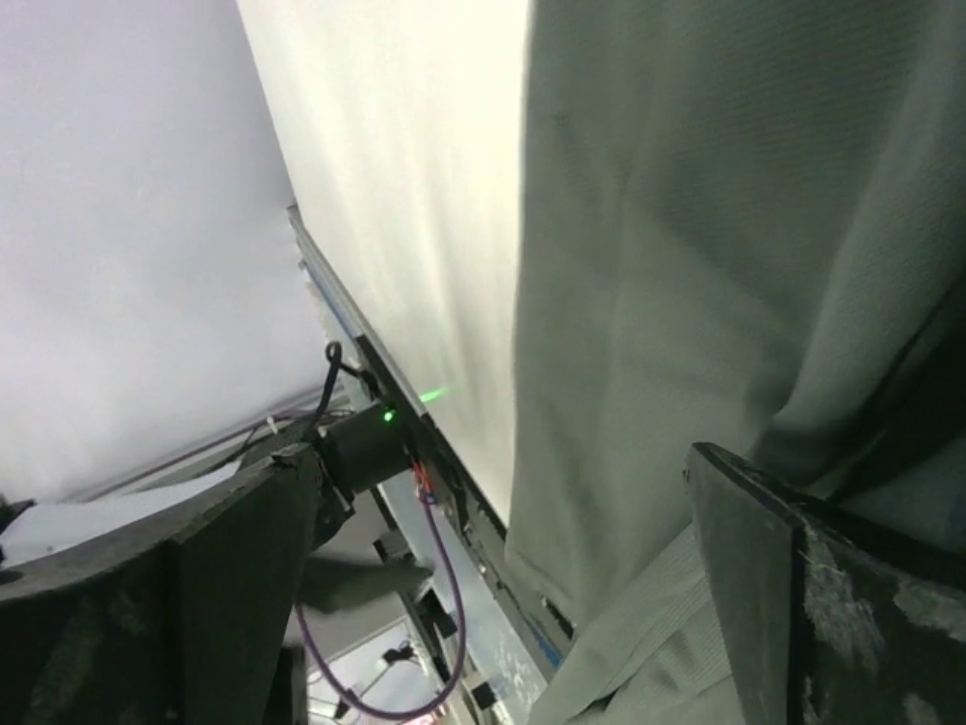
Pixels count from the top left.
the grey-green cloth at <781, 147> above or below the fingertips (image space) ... above
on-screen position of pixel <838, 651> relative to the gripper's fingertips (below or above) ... below
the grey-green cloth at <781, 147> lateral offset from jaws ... 2 inches to the right
